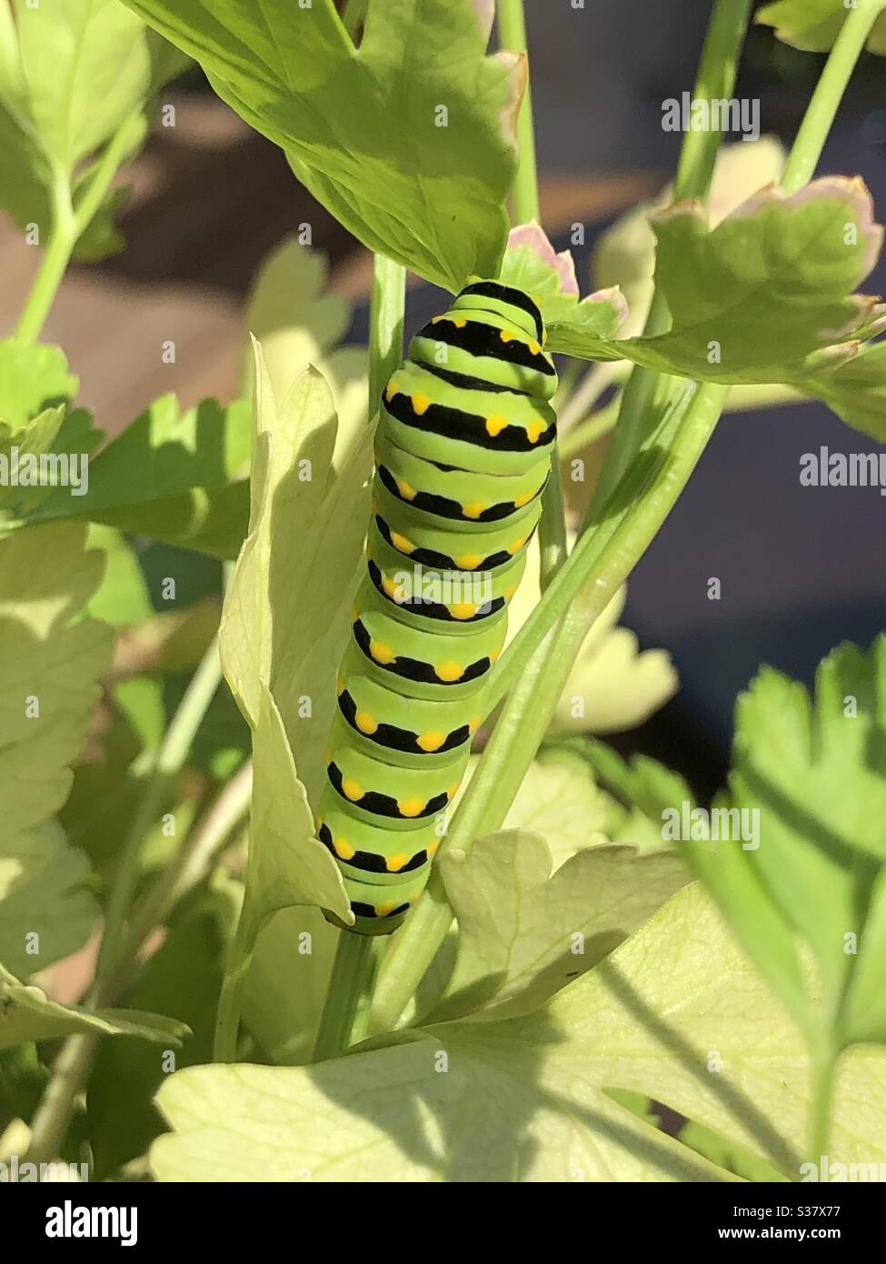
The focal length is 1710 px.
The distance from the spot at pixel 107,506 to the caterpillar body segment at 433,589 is 2.8 cm.
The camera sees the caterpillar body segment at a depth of 11.2 cm.
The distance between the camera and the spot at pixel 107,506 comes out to 12.4 cm.
